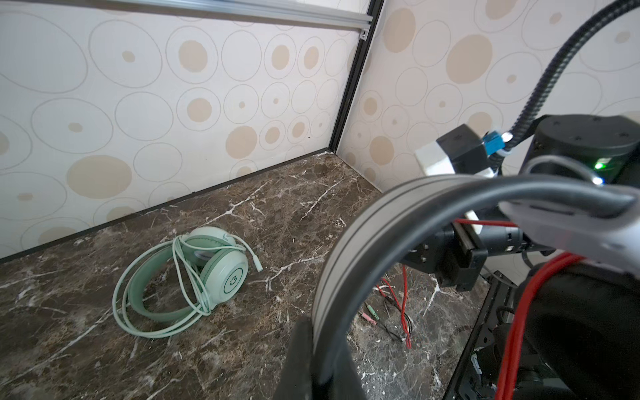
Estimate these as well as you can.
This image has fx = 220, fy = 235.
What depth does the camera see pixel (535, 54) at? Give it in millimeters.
About 498 mm.
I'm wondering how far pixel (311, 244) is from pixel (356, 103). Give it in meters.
That's roughly 0.555 m.
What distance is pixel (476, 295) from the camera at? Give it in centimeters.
Roughly 62.2 cm.
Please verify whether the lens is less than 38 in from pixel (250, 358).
yes
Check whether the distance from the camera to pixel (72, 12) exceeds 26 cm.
yes
